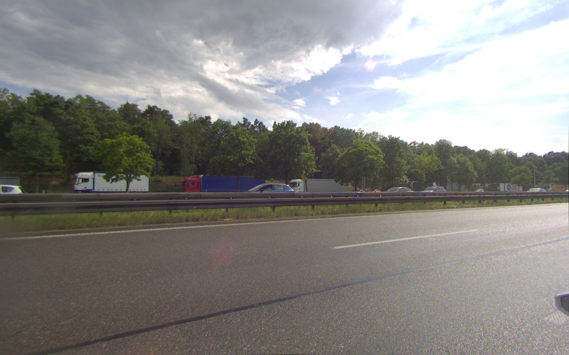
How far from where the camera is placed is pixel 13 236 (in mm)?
6596

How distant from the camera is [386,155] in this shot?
58997 millimetres

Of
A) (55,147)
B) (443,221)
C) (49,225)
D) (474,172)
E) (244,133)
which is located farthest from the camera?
(474,172)

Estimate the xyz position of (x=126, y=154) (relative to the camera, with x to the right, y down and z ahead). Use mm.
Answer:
(-19930, -3024, 36231)

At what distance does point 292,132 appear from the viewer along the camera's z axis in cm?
4145

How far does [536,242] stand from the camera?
23.1ft

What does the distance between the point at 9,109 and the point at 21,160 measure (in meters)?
20.4

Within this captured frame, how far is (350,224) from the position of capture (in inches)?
364

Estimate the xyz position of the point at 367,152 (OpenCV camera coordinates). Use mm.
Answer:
(14112, -4601, 51264)

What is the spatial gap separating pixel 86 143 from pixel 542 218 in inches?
2492

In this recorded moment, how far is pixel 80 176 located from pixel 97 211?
40.5 meters

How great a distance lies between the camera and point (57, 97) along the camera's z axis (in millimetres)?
51340

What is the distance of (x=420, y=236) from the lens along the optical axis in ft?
24.9

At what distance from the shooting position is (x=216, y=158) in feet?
127

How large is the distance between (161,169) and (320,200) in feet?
237

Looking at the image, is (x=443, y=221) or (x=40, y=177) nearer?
(x=443, y=221)

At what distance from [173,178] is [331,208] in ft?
199

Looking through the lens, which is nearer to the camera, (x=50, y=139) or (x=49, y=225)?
(x=49, y=225)

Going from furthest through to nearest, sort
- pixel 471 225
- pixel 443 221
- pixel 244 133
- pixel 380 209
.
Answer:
pixel 244 133 > pixel 380 209 > pixel 443 221 > pixel 471 225

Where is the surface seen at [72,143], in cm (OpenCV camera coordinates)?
(-3704, -601, 5051)

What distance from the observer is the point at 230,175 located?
56.4 metres

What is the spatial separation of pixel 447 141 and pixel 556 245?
74031mm

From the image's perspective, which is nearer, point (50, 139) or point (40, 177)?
point (50, 139)
